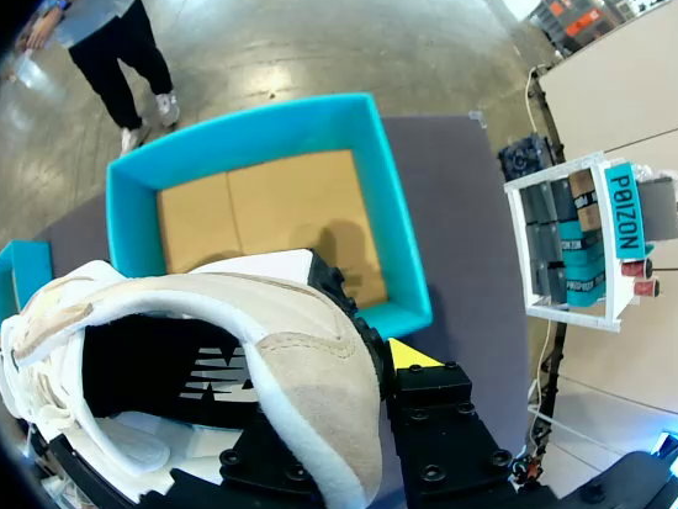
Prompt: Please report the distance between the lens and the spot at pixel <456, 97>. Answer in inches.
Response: 52in from the camera.

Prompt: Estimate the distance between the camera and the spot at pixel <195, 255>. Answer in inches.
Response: Somewhere near 15in.

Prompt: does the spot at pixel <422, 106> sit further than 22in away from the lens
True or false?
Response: true

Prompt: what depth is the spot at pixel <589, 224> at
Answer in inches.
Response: Close to 30in.

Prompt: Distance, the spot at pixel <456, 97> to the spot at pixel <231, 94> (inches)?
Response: Around 54in, point to point.

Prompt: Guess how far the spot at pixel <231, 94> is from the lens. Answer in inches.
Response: 45in, roughly.

